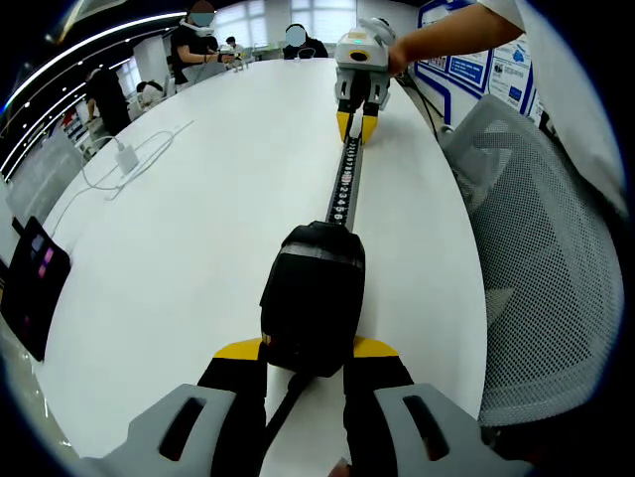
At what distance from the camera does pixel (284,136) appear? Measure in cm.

32.6cm

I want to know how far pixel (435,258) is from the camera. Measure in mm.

188mm

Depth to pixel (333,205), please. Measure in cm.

21.8cm

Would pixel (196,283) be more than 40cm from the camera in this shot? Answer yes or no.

no

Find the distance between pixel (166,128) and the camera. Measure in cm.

43.4cm

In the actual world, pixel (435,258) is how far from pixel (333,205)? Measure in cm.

12.0cm

